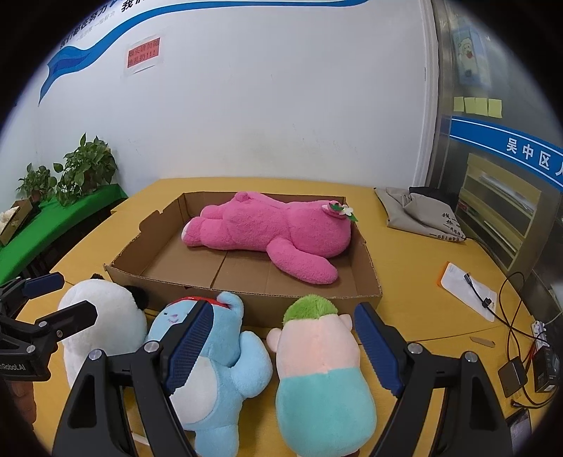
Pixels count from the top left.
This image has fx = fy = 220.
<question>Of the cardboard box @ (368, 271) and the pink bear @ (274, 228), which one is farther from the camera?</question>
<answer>The pink bear is further.</answer>
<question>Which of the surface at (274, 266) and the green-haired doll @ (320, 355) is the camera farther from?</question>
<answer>the surface at (274, 266)</answer>
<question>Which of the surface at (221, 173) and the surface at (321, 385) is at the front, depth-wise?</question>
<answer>The surface at (321, 385) is closer.</answer>
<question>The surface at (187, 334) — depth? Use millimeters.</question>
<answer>Depth: 80 mm.</answer>
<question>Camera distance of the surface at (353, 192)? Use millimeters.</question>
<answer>About 836 mm from the camera.</answer>
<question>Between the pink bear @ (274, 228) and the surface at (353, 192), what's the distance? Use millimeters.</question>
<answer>roughly 555 mm</answer>
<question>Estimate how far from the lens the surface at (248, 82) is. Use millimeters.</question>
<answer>729 mm or so.</answer>
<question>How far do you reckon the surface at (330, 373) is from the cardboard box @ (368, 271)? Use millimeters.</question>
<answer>Roughly 206 mm.</answer>
